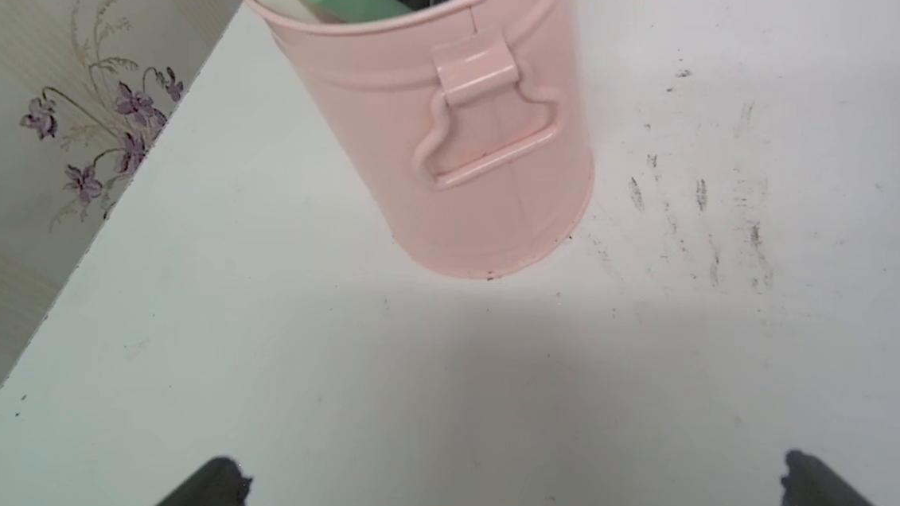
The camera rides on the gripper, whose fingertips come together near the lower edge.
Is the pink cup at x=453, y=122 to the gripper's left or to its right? Left
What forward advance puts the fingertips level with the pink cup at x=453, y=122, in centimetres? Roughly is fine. 7cm
